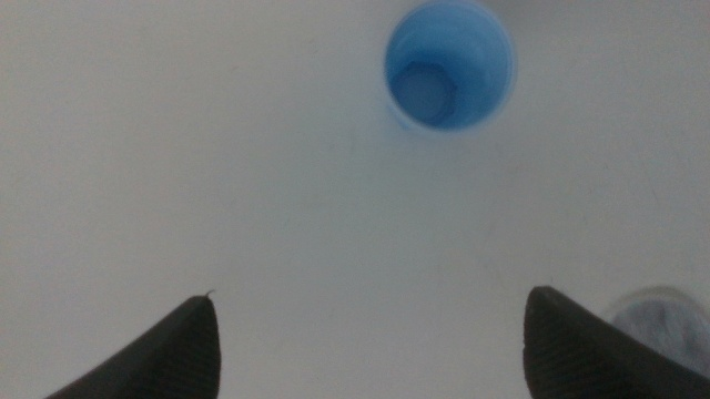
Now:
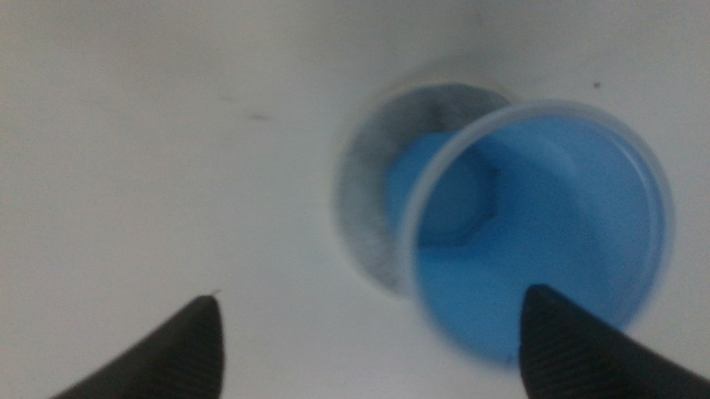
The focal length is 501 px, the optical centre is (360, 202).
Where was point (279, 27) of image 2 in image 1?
[582, 244]
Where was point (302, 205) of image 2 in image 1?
hidden
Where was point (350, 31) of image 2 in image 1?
[620, 255]
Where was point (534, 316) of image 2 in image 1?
on the gripper
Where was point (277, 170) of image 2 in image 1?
hidden
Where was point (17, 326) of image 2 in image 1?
[393, 372]
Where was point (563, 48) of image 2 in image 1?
out of view
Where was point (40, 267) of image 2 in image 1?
[418, 342]
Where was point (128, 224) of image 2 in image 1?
[471, 330]
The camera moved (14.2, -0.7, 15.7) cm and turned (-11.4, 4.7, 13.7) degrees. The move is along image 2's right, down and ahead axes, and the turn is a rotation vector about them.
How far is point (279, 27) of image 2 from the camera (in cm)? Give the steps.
Match in image 1: (582, 244)
Lens distortion: small
Corrected for the turn = (582, 244) rotated by (11.4, -4.7, -13.7) degrees = (529, 97)
Disparity in x = 529 - 279 = 250 px
Pixels from centre = 529 - 360 = 169 px
Depth = (focal length * move right - pixels from centre * move ahead) / disparity = (501 * 14.2 - 169 * 15.7) / 250 = (7114.2 - 2653.3) / 250 = 4460.9 / 250 = 17.8 cm
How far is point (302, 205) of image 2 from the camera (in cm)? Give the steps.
Match in image 1: hidden, so can't triangulate
Depth by eye ~ 19.6 cm
